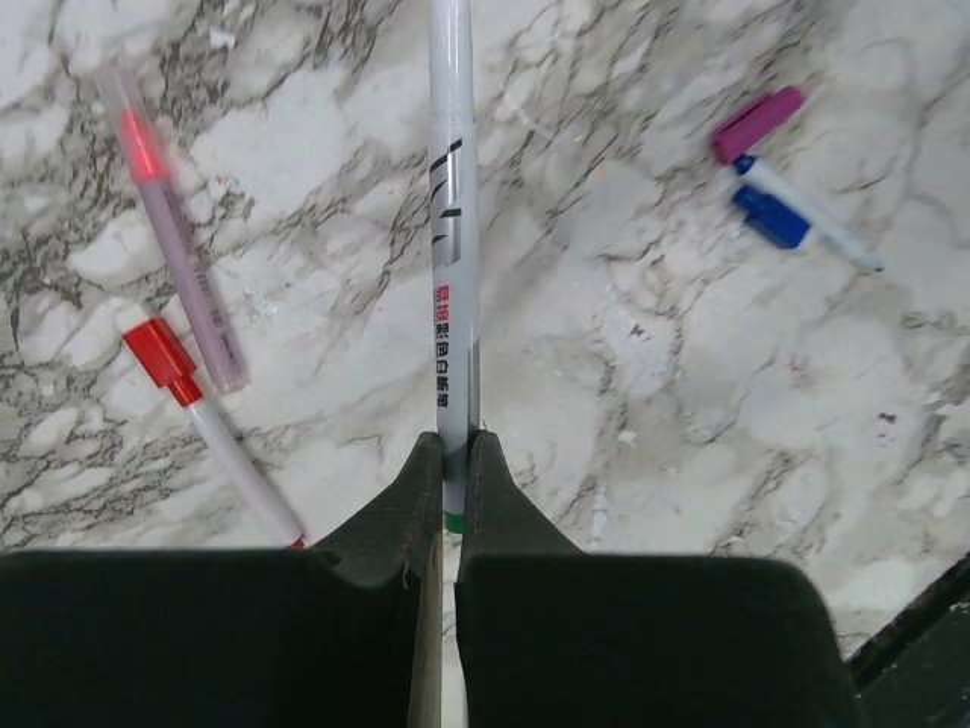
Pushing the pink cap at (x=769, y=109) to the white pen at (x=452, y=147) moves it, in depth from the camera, closer
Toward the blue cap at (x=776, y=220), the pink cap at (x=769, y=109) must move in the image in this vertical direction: down.
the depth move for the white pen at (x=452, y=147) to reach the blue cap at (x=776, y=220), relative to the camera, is farther
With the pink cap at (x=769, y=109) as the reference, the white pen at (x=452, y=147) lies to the left in the picture.
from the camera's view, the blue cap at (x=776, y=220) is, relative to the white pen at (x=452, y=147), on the right.
